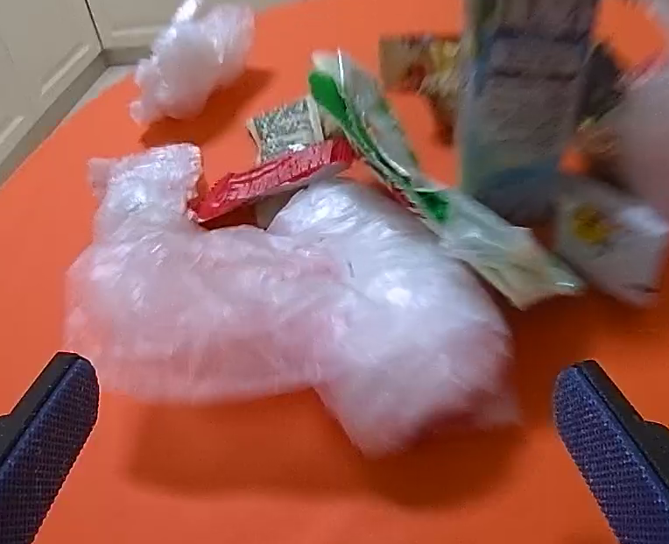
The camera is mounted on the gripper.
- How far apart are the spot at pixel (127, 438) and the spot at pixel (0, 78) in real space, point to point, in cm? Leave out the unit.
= 165
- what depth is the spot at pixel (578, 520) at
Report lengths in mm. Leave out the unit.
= 196
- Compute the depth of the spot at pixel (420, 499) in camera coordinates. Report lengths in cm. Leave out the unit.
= 21
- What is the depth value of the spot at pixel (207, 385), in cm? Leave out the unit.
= 21
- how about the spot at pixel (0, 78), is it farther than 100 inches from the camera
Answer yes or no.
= No.
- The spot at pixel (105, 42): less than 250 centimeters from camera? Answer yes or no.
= Yes.
